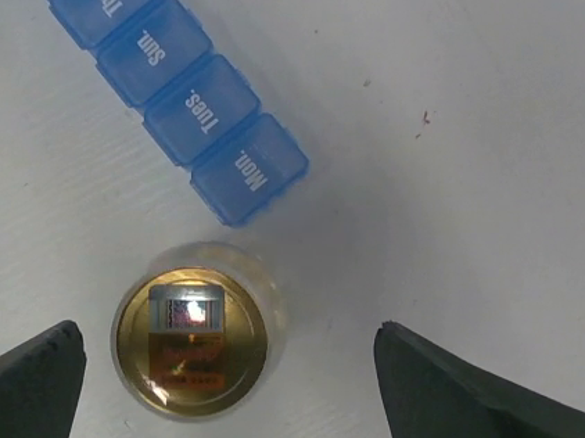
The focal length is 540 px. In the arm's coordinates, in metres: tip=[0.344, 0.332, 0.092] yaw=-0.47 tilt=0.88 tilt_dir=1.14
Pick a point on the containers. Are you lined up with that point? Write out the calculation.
Containers: pixel (164, 53)
Spot straight below the gripper: (229, 333)
Error right in the picture ≈ -0.027 m
Error up in the picture ≈ 0.097 m
Picture right, in the arm's axes = (cos(yaw), sin(yaw)) = (cos(-0.47), sin(-0.47)) = (0.892, -0.453)
Picture up, in the arm's axes = (-sin(yaw), cos(yaw)) = (0.453, 0.892)
Move = error right × picture right + error up × picture up = -0.027 × (0.892, -0.453) + 0.097 × (0.453, 0.892) = (0.020, 0.099) m
New position = tip + move = (0.344, 0.332) + (0.020, 0.099) = (0.364, 0.431) m
Length of the move = √(0.020² + 0.099²) = 0.101 m
Lined up (within 0.02 m)? 0.101 ≥ 0.02, so no
